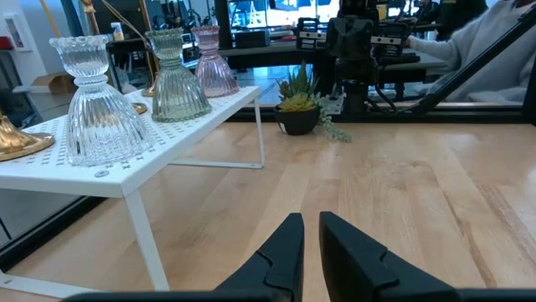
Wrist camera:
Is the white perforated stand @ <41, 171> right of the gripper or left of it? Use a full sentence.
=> With the gripper as reference, the white perforated stand @ <41, 171> sits to the left.
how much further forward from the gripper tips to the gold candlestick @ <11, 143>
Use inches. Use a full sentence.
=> Along the tool axis, the gold candlestick @ <11, 143> sits beyond the tool tip by 6.3 inches.
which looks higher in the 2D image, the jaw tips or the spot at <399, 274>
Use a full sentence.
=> The jaw tips are higher in the 2D image.
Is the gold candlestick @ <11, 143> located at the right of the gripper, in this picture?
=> no
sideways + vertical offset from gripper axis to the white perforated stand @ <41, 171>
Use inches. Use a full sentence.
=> To line the gripper up with the white perforated stand @ <41, 171> in its own frame, it should move 7.6 inches to the left and 1.0 inches down.
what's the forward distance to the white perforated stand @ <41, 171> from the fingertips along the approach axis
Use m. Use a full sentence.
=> Along the tool axis, the white perforated stand @ <41, 171> sits beyond the tool tip by 0.122 meters.
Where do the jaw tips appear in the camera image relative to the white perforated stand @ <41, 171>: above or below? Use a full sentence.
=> In the camera image, the jaw tips are below the white perforated stand @ <41, 171>.
